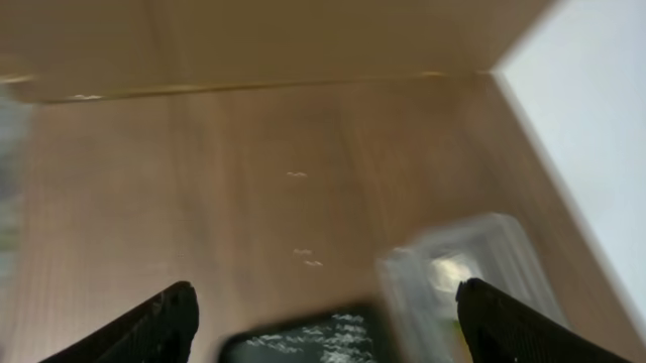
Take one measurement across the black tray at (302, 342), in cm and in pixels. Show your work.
Physical size ≈ 17.9 cm
Opposite edges: (240, 332), (389, 332)
Apparent size = 389 − 240 = 149 px
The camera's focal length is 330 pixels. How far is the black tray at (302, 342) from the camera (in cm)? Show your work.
Distance from the camera = focal length × physical size ÷ apparent size = 330 × 17.9 ÷ 149 = 39.6 cm
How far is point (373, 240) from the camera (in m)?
0.454
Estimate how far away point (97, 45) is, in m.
0.399
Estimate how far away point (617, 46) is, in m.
0.475
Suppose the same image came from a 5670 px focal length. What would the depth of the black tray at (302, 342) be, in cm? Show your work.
Distance from the camera = focal length × physical size ÷ apparent size = 5670 × 17.9 ÷ 149 = 681.2 cm
